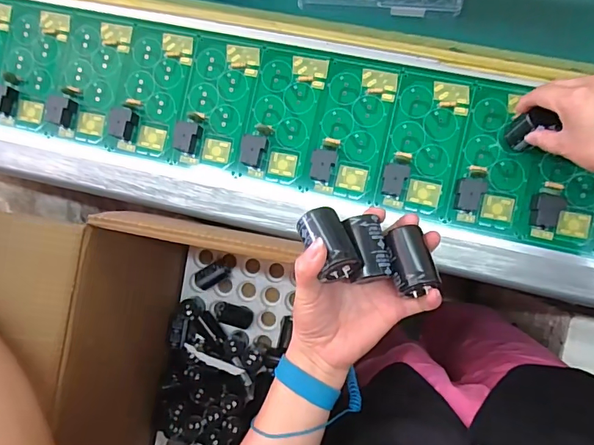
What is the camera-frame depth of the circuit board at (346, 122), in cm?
49.0
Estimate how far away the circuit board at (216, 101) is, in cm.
50.6
